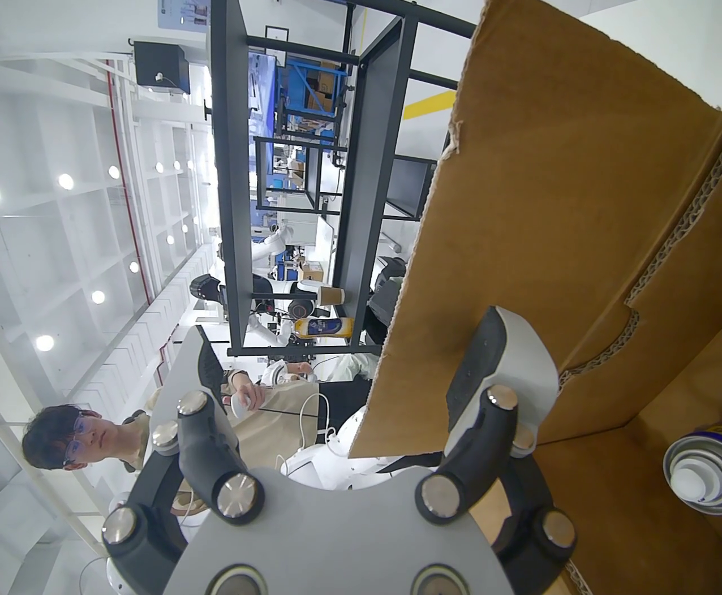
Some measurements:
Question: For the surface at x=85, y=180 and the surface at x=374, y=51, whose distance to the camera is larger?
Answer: The surface at x=85, y=180.

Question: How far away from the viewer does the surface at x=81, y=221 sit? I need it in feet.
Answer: 11.4 feet.

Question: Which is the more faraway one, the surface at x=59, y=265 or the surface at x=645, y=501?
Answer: The surface at x=59, y=265.

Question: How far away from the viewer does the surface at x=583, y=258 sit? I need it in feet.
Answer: 0.4 feet.

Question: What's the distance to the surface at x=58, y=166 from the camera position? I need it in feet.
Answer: 10.0 feet.

